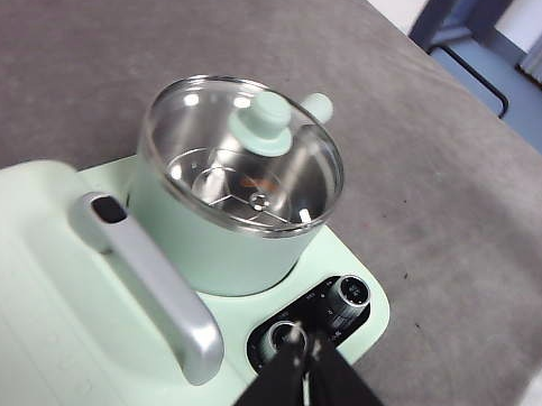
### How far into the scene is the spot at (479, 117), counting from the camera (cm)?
90.0 centimetres

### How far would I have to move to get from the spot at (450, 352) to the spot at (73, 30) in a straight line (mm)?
571 millimetres

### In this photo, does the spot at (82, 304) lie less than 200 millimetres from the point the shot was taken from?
nope

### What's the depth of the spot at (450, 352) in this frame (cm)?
51.7 centimetres

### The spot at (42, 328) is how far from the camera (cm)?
30.8 centimetres

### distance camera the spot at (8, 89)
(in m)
0.543 metres

